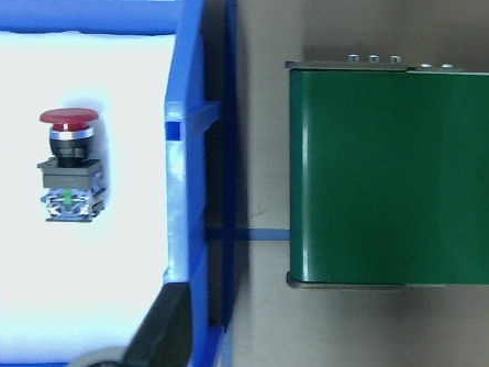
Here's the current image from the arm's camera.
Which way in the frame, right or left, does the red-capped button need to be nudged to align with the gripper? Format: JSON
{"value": "right"}
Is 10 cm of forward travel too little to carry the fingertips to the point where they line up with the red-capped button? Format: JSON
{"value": true}
